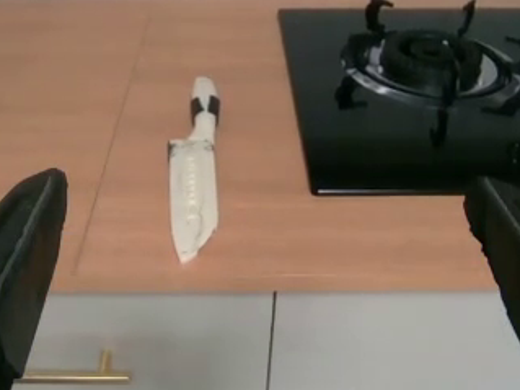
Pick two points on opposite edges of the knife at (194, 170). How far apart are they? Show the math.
True size ≈ 4.2 cm
Edges: (168, 170), (215, 170)
Apparent size = 215 - 168 = 47 px
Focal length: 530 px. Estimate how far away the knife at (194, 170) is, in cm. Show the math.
Depth = focal length × true size / apparent size = 530 × 4.2 / 47 = 47.4 cm
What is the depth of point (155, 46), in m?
0.687
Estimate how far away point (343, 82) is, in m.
0.603
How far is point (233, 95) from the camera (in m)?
0.589
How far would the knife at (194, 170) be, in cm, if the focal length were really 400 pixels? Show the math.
Depth = focal length × true size / apparent size = 400 × 4.2 / 47 = 35.7 cm
